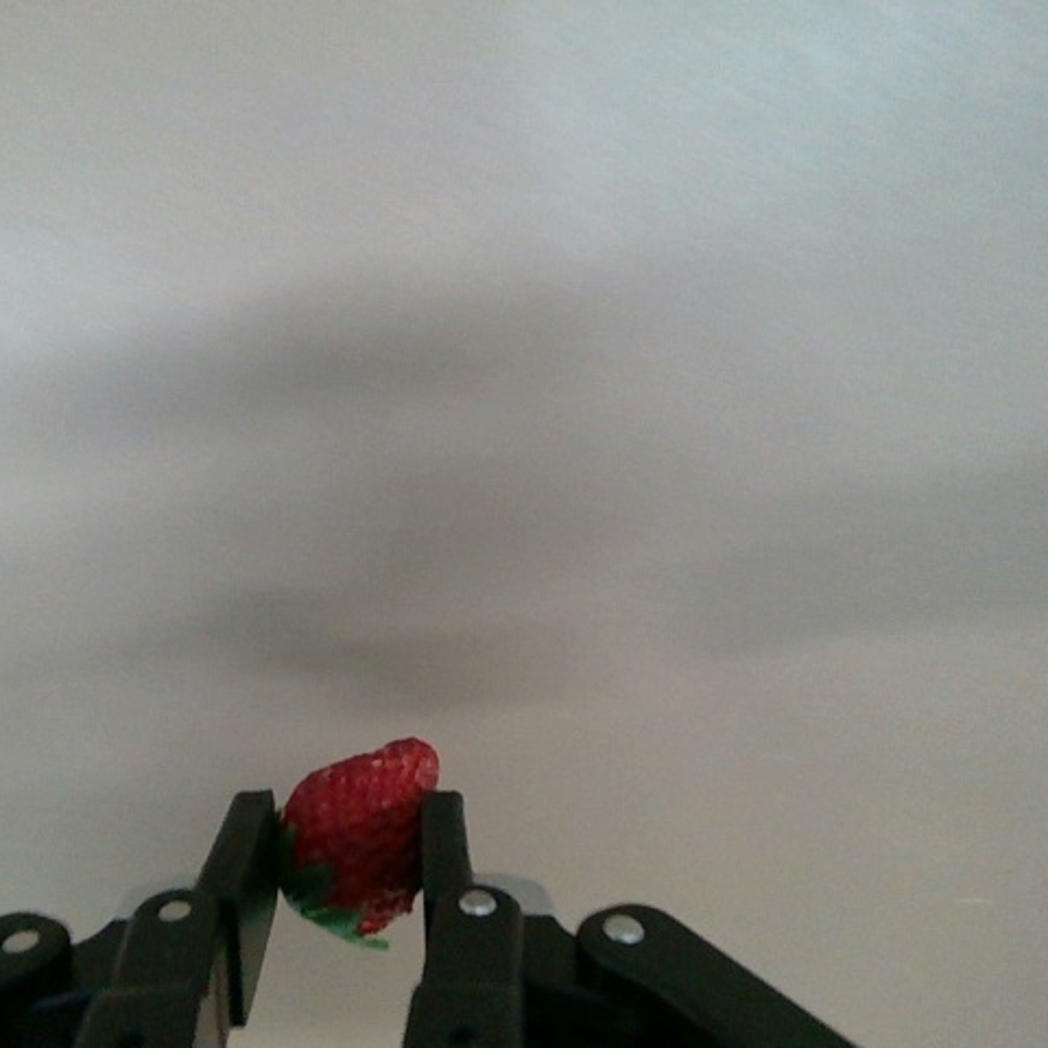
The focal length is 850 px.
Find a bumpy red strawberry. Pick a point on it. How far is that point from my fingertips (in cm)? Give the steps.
Where the fingertips would meet: at (347, 835), depth ~ 16.4 cm
Bumpy red strawberry: at (350, 819), depth ~ 14.8 cm
Forward = object depth - fingertip depth = 14.8 - 16.4 = -1.6 cm
Right of the fingertips ~ 0.2 cm
Down from the fingertips ~ -0.8 cm
Distance = sqrt(forward**2 + right**2 + down**2) = sqrt((-1.6)**2 + 0.2**2 + (-0.8)**2) = 1.8 cm
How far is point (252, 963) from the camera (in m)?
0.134
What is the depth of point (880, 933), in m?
0.274
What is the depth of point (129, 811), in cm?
31.3
